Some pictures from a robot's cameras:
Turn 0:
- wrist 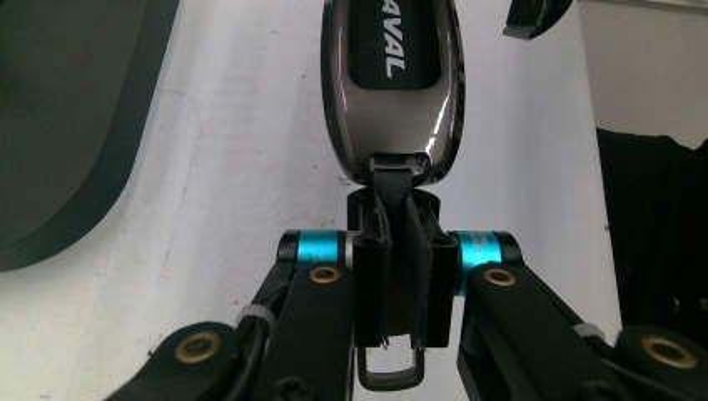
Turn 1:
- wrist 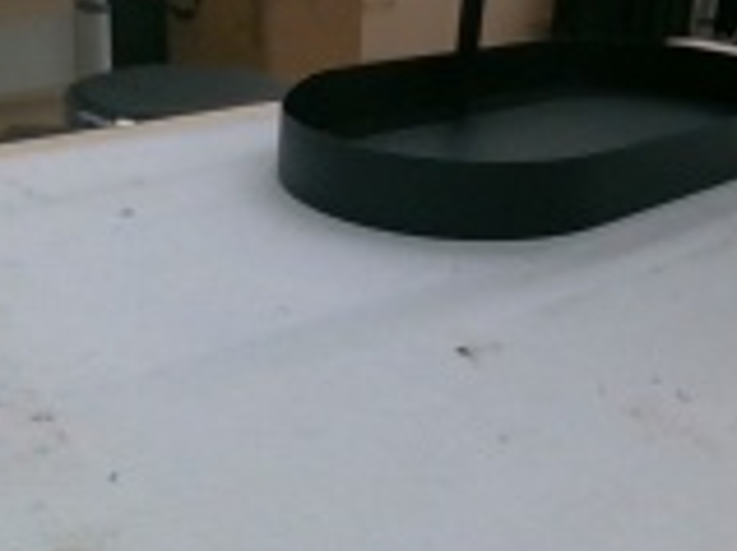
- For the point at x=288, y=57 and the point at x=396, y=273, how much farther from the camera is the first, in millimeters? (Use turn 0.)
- 171 millimeters.
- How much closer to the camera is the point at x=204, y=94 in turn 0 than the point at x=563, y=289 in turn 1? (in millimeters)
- 81 millimeters.
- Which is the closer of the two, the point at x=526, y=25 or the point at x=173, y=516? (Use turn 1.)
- The point at x=173, y=516.
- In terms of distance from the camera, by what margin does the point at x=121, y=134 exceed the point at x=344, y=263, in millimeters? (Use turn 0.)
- 146 millimeters.
